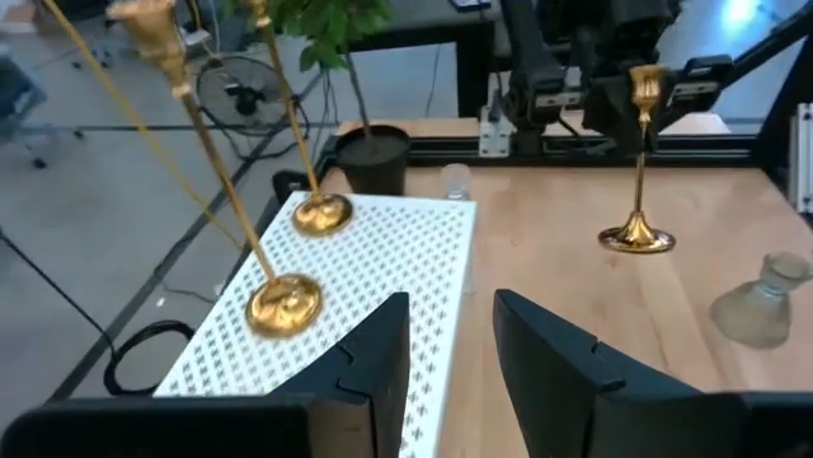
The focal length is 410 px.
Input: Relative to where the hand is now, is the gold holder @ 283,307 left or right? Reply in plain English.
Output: Relative to my fingers, the gold holder @ 283,307 is on my left.
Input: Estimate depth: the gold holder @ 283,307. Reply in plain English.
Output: The gold holder @ 283,307 lies at roughly 13.5 in from the camera.
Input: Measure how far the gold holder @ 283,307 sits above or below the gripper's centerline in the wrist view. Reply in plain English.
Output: Relative to where the jaws point in the wrist view, the gold holder @ 283,307 is 4.7 in down.
